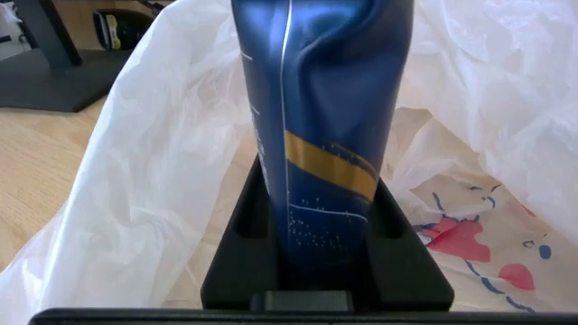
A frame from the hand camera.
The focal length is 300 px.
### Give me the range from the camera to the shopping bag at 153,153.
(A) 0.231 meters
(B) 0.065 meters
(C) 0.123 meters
(C) 0.123 meters

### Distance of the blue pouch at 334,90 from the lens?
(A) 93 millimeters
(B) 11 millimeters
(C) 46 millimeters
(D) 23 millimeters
(C) 46 millimeters

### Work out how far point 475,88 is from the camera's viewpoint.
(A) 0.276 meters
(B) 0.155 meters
(B) 0.155 meters

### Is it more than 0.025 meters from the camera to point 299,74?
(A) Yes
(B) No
(A) Yes

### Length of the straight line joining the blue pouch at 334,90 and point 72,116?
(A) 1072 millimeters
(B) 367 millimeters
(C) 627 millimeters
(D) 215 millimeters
(B) 367 millimeters

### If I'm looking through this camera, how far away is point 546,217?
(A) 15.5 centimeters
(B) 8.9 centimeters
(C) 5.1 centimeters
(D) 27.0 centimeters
(A) 15.5 centimeters

